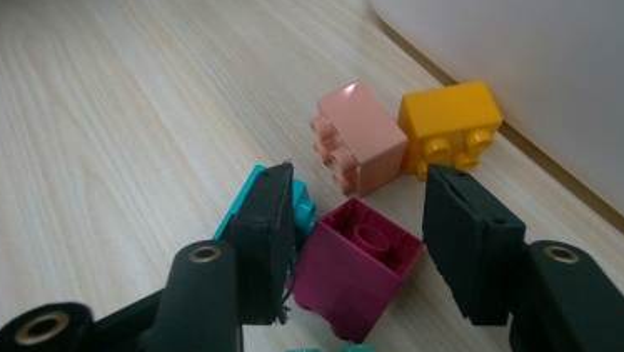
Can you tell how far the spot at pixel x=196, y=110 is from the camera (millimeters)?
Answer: Depth: 175 mm.
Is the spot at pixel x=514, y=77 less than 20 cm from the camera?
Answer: yes
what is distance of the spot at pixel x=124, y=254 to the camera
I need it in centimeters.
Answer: The depth is 14.7 cm.
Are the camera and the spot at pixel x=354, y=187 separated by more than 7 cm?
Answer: yes
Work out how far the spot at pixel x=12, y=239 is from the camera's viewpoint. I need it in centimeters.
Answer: Around 15.4 cm.
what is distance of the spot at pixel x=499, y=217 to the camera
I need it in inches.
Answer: It's 2.8 in away.
